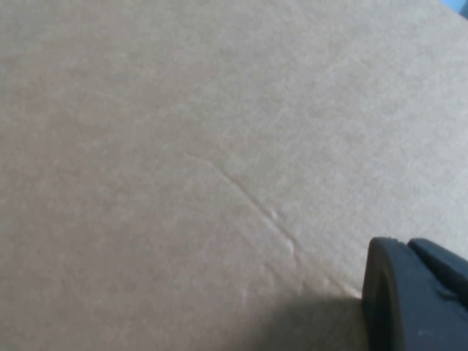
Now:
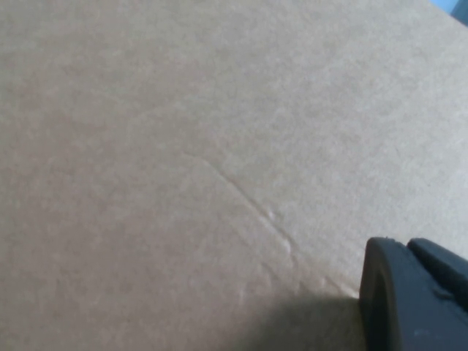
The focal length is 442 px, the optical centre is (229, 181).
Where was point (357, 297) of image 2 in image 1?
[360, 297]
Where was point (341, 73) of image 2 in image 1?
[346, 73]
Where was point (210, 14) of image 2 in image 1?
[215, 15]
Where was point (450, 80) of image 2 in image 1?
[456, 79]
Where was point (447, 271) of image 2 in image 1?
on the gripper
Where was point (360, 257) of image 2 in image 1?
[364, 256]
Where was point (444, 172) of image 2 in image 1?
[450, 171]
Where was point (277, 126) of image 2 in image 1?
[281, 127]
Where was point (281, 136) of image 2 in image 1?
[284, 136]
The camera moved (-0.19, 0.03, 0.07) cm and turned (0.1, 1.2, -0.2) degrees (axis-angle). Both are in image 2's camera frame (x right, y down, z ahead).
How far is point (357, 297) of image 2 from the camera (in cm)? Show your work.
Match in image 1: (360, 297)
Lens distortion: small
With the camera's turn undone = (360, 297) rotated by (-0.1, -1.2, 0.2) degrees = (350, 298)
Parallax in x = 350 − 357 = -7 px, too small to triangulate
Depth ≈ 12.7 cm
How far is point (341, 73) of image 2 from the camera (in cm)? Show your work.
Match in image 1: (346, 73)
Lens distortion: small
With the camera's turn undone = (346, 73) rotated by (-0.1, -1.2, 0.2) degrees = (336, 75)
Parallax in x = 336 − 341 = -5 px, too small to triangulate
Depth ≈ 18.0 cm
